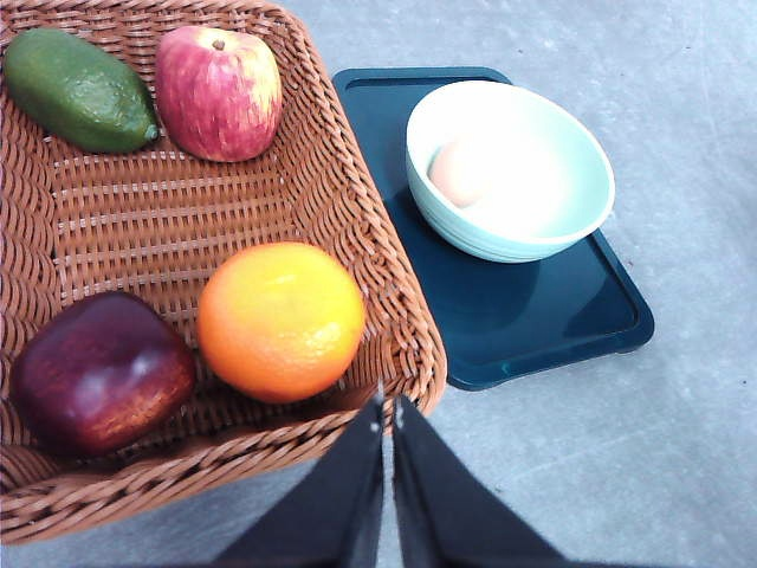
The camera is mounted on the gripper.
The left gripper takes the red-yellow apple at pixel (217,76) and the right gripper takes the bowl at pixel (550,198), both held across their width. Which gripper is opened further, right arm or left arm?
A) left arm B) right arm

B)

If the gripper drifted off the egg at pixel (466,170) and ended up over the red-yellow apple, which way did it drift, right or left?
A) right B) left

B)

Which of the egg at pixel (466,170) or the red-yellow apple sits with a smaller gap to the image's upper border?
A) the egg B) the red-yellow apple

B)

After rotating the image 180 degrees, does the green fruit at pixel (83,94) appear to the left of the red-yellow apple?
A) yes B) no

B)

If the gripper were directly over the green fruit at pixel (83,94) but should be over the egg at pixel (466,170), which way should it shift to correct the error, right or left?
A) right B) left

A)

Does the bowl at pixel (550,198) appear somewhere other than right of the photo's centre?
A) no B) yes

A)

